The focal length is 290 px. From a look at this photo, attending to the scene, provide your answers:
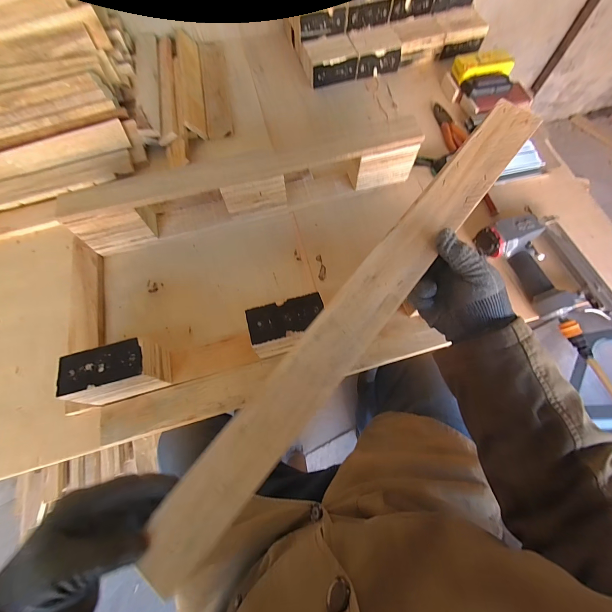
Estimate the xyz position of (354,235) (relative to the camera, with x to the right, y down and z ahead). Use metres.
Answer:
(0.101, -0.146, 0.612)

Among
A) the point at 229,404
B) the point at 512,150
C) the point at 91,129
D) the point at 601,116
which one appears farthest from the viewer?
the point at 601,116

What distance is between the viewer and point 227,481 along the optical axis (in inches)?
11.13

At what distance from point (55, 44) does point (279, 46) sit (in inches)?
20.80

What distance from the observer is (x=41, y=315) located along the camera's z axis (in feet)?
1.77

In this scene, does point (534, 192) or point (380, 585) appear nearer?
point (380, 585)

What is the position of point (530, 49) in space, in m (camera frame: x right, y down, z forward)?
(0.821, -0.939, 1.080)

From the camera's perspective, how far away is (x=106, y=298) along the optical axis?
1.838 ft

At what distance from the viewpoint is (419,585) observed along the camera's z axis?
216 mm

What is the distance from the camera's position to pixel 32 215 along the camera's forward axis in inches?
25.01

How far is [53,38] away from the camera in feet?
2.13

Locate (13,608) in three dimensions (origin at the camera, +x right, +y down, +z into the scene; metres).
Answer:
(-0.217, 0.224, 0.218)

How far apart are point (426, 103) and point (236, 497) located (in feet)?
2.96

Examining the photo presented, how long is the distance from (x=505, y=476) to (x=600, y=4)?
1579mm

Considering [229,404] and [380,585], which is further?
[229,404]

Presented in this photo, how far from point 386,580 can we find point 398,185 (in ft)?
2.13

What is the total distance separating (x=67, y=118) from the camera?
2.134 feet

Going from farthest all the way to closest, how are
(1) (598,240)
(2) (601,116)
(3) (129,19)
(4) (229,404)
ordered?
(2) (601,116) → (3) (129,19) → (1) (598,240) → (4) (229,404)

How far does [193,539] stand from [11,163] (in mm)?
839

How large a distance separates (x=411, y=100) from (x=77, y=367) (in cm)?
89.7

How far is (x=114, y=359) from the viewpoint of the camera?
417mm

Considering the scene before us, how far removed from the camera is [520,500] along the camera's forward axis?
292mm
